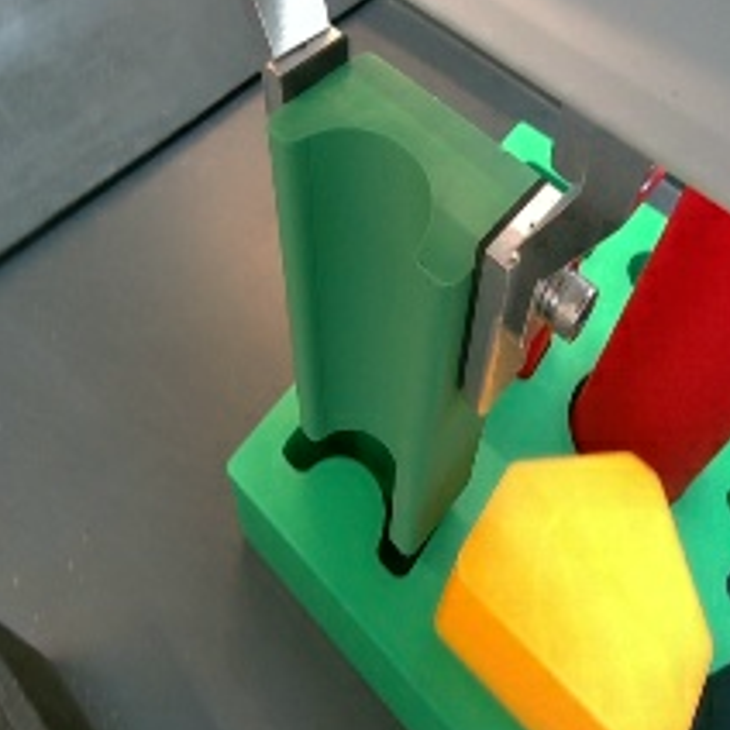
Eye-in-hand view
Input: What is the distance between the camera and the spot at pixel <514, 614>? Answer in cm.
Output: 13.8 centimetres.
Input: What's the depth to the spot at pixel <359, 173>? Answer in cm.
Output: 13.8 centimetres.
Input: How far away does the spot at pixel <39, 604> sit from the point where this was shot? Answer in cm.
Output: 23.0 centimetres.
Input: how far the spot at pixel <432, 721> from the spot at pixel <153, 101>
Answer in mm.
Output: 326 millimetres.
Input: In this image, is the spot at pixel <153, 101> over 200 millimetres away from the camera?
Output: Yep.
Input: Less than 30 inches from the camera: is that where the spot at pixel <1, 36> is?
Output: Yep.
